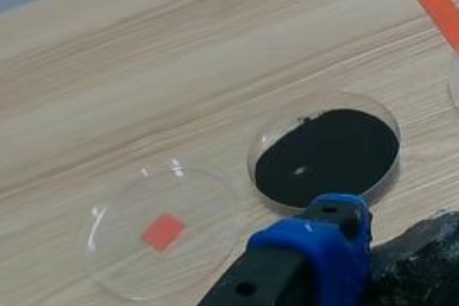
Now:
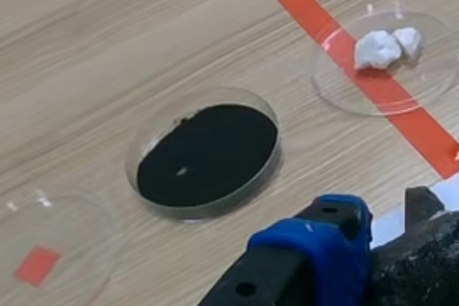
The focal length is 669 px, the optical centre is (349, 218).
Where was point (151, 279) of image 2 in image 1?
hidden
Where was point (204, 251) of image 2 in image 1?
hidden
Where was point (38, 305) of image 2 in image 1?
[160, 269]
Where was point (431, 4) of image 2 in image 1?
out of view
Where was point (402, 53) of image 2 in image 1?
out of view
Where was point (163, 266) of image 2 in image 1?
hidden
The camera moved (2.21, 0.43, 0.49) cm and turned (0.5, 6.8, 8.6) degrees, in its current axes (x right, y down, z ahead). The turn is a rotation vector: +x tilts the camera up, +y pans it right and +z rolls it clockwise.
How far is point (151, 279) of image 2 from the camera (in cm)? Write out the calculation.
In image 1: hidden, so can't triangulate
Estimated depth ≈ 34.1 cm
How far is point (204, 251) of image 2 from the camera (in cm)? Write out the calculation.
In image 1: hidden, so can't triangulate
Estimated depth ≈ 34.6 cm
